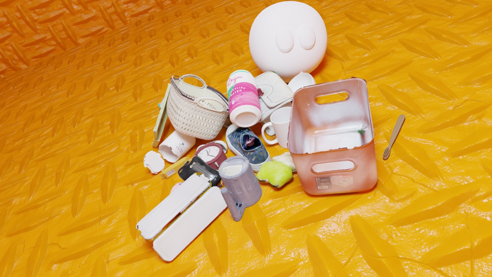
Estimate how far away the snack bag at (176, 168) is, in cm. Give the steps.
Edges: (160, 175), (189, 158)
Physical size ≈ 10.0 cm
Apparent size = √((189 − 160)² + (175 − 158)²) = 34 px
Focal length ≈ 350 px
Distance from the camera = focal length × physical size / apparent size = 350 × 10.0 / 34 = 102.9 cm
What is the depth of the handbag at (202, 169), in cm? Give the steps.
Edges: (185, 162), (217, 185)
Physical size ≈ 10.5 cm
Apparent size = √((217 − 185)² + (185 − 162)²) = 39 px
Distance from the camera = focal length × physical size / apparent size = 350 × 10.5 / 39 = 94.2 cm
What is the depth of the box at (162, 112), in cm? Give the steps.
Edges: (169, 83), (155, 147)
Physical size ≈ 22.2 cm
Apparent size = √((169 − 155)² + (147 − 83)²) = 66 px
Distance from the camera = focal length × physical size / apparent size = 350 × 22.2 / 66 = 117.7 cm
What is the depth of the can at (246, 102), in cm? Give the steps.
Edges: (241, 69), (246, 127)
Physical size ≈ 16.8 cm
Apparent size = √((246 − 241)² + (127 − 69)²) = 58 px
Distance from the camera = focal length × physical size / apparent size = 350 × 16.8 / 58 = 101.4 cm
